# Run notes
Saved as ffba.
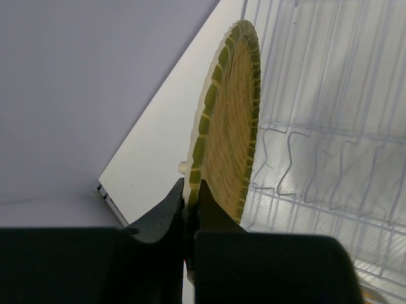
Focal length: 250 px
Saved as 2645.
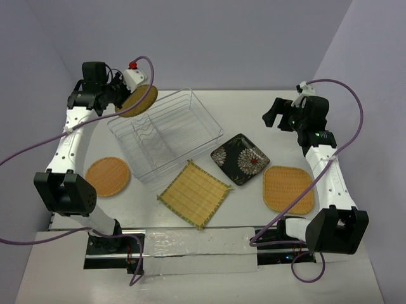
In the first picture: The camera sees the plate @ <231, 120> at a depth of 7.4 inches.
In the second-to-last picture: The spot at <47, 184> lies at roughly 19.6 inches from the camera.
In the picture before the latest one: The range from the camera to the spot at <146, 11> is 15.2 inches.
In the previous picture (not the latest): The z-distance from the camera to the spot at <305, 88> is 15.1 inches.
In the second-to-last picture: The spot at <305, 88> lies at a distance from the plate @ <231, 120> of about 9.7 inches.
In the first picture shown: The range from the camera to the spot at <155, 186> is 20.2 inches.
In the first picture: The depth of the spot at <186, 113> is 19.0 inches.
